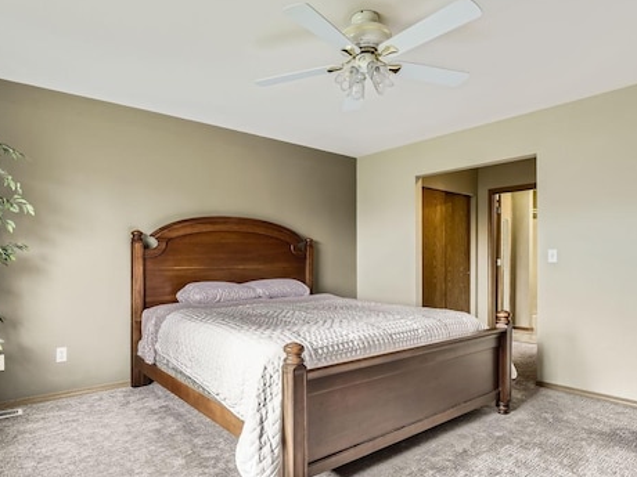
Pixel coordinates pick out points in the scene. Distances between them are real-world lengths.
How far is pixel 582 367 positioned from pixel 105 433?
356 centimetres

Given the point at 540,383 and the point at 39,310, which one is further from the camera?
the point at 540,383

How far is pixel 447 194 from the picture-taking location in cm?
564

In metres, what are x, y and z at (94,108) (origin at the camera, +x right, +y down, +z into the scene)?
(-1.83, -1.06, 3.39)

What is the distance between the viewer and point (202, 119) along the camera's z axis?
12.9 ft

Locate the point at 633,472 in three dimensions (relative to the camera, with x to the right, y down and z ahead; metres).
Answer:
(1.59, 1.19, 2.28)

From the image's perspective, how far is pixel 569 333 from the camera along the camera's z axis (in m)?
3.63

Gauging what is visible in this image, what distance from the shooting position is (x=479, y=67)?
9.59ft

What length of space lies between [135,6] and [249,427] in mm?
2125

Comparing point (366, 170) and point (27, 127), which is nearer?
point (27, 127)

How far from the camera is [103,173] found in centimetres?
342

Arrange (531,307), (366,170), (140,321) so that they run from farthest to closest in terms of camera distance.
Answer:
(531,307), (366,170), (140,321)

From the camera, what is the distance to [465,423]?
112 inches

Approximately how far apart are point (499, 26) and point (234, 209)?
2.75 metres

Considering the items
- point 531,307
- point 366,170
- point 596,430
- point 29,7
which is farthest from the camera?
point 531,307

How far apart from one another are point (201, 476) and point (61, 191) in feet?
7.82

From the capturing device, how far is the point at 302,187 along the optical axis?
4.89m

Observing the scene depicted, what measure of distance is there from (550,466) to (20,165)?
154 inches

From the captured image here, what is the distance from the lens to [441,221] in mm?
5537

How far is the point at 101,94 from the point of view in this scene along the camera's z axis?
3291 millimetres

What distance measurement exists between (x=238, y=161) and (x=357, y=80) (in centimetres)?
217

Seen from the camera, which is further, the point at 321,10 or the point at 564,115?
the point at 564,115

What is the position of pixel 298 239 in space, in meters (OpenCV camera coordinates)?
(-0.23, 0.02, 4.72)
